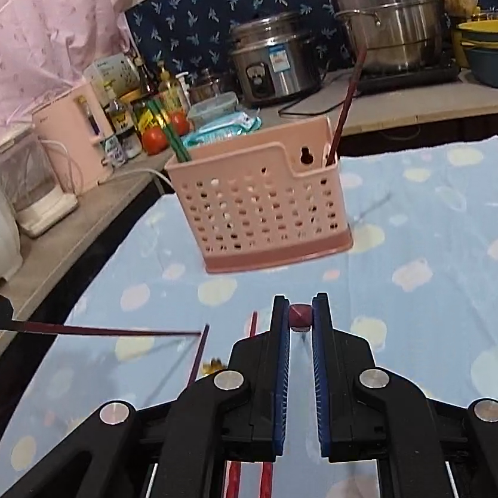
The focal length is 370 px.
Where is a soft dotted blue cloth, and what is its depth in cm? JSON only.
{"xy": [480, 285], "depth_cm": 32.2}
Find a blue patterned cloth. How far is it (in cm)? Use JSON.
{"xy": [181, 26], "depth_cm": 122.4}
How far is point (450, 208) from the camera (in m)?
0.443
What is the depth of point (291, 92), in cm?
102.2
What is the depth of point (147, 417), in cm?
6.4
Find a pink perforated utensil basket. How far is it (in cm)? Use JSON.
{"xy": [261, 201], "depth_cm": 39.9}
